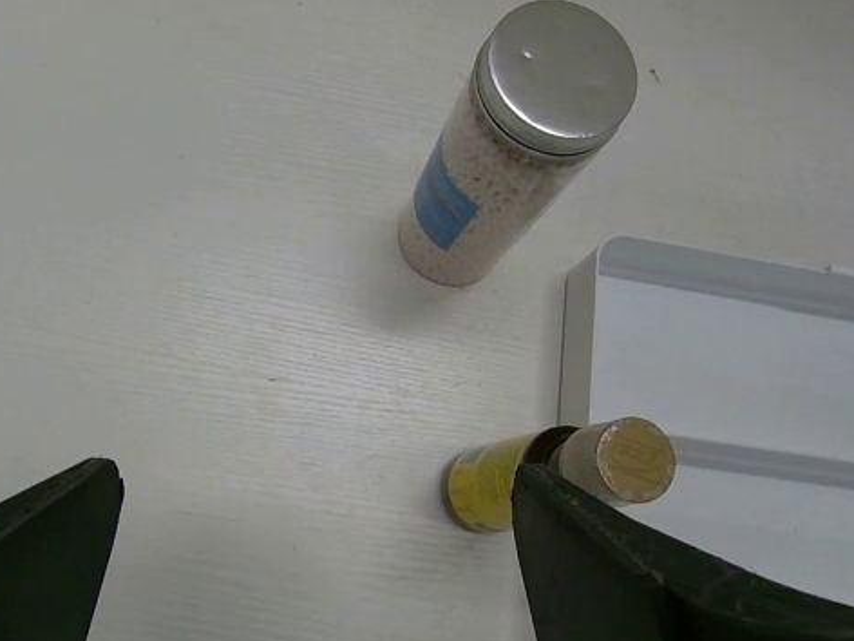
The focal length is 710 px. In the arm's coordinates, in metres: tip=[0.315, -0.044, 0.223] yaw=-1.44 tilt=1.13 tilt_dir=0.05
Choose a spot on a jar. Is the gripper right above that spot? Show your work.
Jar: at (550, 91)
Going straight down, the gripper lands at: (257, 531)
Error right in the image ~ 0.090 m
Error up in the image ~ 0.145 m
Image right, in the arm's axes = (cos(yaw), sin(yaw)) = (cos(-1.44), sin(-1.44)) = (0.130, -0.991)
Image up, in the arm's axes = (-sin(yaw), cos(yaw)) = (0.991, 0.130)
Move = error right * image right + error up * image up = 0.090 * (0.130, -0.991) + 0.145 * (0.991, 0.130) = (0.155, -0.070) m
Goal = tip + move = (0.315, -0.044) + (0.155, -0.070) = (0.470, -0.114) m
Length of the move = sqrt(0.155**2 + (-0.070)**2) = 0.170 m
Lined up (within 0.02 m)? 0.170 >= 0.02, so no
